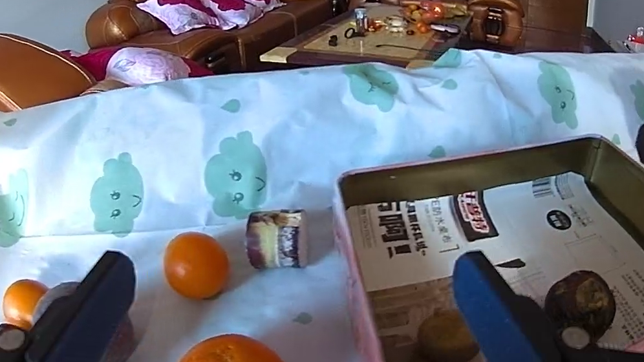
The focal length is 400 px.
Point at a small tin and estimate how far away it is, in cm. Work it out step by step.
Pixel: (277, 239)
Edges: (245, 241), (306, 238)
Apparent size = sqrt((306 - 245)**2 + (241 - 238)**2) = 61 px
True size ~ 3.3 cm
Depth = focal length * true size / apparent size = 400 * 3.3 / 61 = 21.6 cm
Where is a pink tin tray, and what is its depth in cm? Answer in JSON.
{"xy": [371, 337], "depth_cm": 12.6}
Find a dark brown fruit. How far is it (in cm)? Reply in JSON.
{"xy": [579, 300], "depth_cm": 13.8}
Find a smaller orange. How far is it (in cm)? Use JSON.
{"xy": [196, 264], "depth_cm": 19.6}
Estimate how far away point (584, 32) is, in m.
3.38
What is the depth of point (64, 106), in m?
0.30
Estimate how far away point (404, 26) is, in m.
1.94
